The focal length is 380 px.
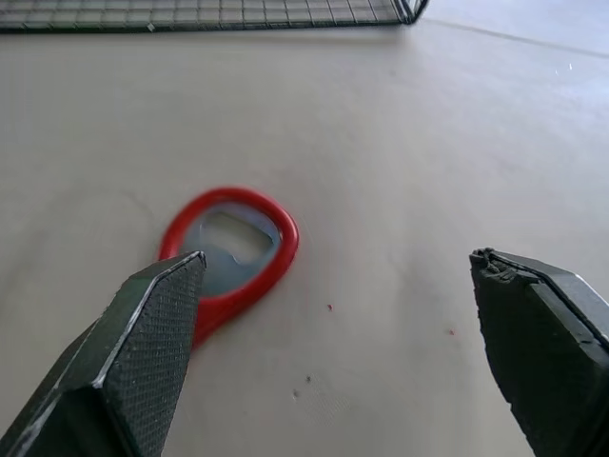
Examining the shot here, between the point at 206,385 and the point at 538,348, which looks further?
the point at 206,385

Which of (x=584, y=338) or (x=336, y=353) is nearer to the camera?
(x=584, y=338)

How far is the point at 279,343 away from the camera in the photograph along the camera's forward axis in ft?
0.371

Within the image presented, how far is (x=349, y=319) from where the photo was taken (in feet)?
0.386

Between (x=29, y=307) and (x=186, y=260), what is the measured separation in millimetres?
58

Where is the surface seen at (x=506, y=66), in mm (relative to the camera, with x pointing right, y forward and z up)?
(109, 199, 86)

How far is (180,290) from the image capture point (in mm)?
85

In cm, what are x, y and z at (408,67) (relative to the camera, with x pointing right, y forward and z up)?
(5.4, 19.1, 8.2)

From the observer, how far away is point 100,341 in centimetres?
6.2

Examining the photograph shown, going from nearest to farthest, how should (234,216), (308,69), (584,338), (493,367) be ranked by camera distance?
(584,338), (493,367), (234,216), (308,69)

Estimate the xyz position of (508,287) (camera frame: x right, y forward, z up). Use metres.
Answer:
(0.044, 0.080, -0.013)

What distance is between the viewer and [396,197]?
0.145 m

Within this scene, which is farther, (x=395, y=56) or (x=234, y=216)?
(x=395, y=56)

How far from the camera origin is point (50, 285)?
117 mm

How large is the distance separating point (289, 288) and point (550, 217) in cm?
10.7

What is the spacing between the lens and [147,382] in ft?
0.220

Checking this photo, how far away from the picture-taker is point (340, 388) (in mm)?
107

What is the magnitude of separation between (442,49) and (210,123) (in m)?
0.132

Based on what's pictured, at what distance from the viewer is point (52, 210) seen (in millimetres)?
132

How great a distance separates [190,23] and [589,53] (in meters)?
0.224

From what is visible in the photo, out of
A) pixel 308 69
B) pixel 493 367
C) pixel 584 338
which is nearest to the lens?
pixel 584 338

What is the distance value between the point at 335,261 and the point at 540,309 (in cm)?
6.8

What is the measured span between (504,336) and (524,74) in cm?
17.3
